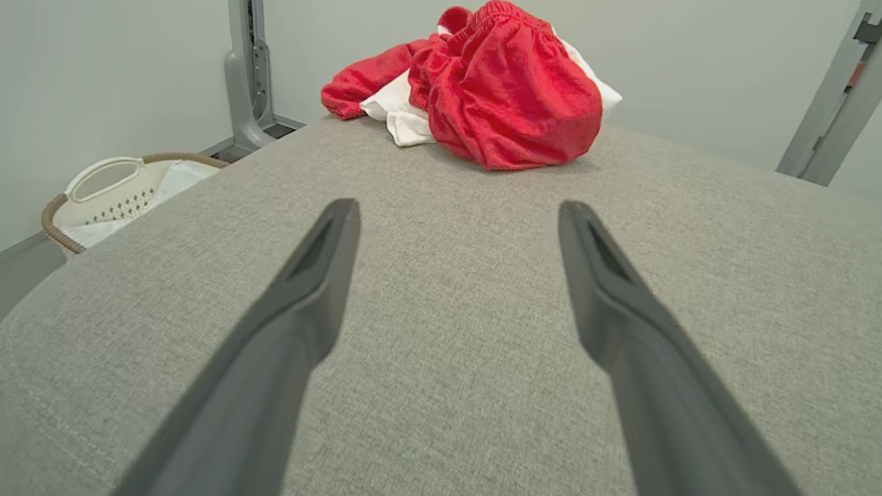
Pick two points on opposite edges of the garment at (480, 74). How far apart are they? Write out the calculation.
True span ≈ 12.2 cm
Edges: (447, 146), (513, 4)
Span in the image = √((513 - 447)² + (146 - 4)²) = 157 px
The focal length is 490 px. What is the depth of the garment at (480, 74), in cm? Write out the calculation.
Distance = focal length · true span / span in the image = 490 · 12.2 / 157 = 38.1 cm
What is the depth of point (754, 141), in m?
0.743
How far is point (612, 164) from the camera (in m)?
0.426
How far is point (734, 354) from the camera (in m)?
0.262
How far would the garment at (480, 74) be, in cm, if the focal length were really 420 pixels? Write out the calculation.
Distance = focal length · true span / span in the image = 420 · 12.2 / 157 = 32.6 cm
